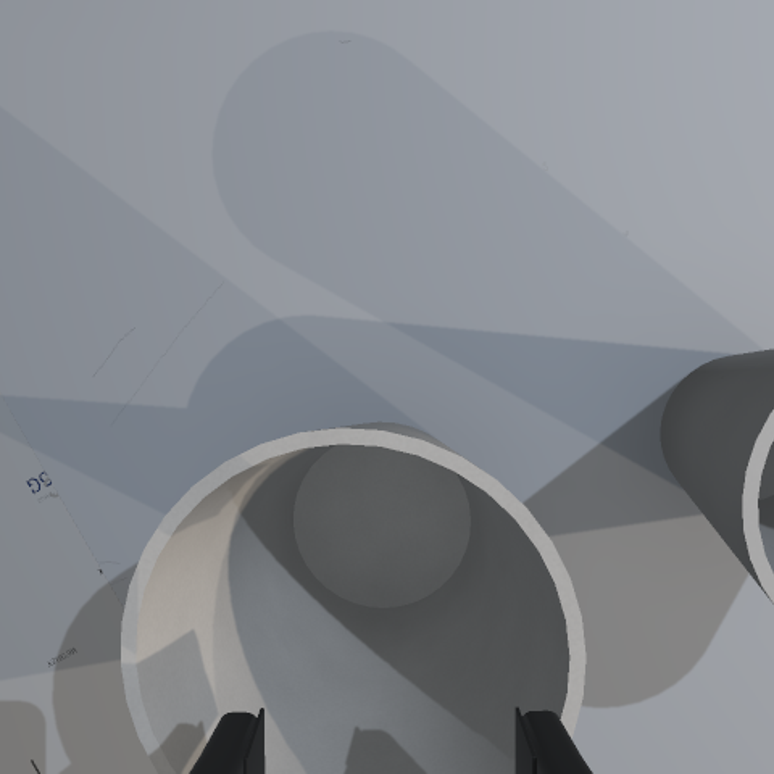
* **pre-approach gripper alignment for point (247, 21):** left by 4.3 centimeters; up by 16.6 centimeters
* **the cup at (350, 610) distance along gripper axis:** 12.4 centimeters
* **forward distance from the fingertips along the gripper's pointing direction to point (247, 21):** 13.0 centimeters
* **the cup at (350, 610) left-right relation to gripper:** left
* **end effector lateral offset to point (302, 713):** left by 2.1 centimeters
